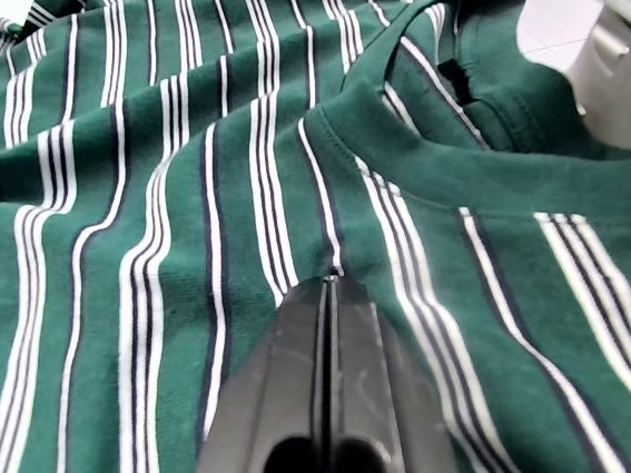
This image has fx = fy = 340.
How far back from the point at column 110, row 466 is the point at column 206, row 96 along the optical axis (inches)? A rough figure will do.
2 inches

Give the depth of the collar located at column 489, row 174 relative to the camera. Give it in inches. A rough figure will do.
4 inches

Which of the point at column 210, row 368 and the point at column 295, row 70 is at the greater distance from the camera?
the point at column 295, row 70

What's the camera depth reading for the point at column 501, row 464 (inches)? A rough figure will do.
3 inches

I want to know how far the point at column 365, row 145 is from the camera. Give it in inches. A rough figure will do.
4 inches

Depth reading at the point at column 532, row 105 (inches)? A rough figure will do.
4 inches

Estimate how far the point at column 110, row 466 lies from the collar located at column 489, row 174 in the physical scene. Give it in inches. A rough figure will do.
5 inches

